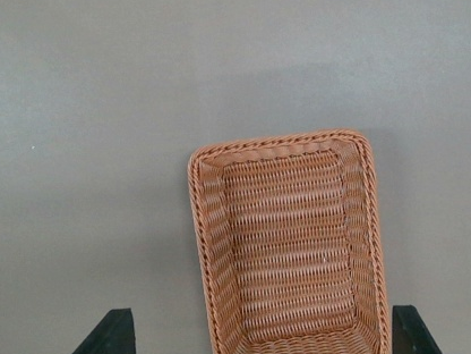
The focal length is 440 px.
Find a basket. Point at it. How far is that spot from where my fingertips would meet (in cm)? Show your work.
Where the fingertips would meet: pixel (263, 314), depth: about 16.4 cm
Basket: pixel (285, 204), depth: about 64.2 cm
Ahead = object depth - fingertip depth = 64.2 - 16.4 = 47.8 cm
Right of the fingertips: about 0.1 cm
Down from the fingertips: about 1.3 cm
Total distance = sqrt(ahead^2 + right^2 + down^2) = sqrt(47.8^2 + 0.1^2 + 1.3^2) = 47.8 cm
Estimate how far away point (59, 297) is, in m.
0.659
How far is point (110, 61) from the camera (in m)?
0.626
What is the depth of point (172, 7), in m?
0.618
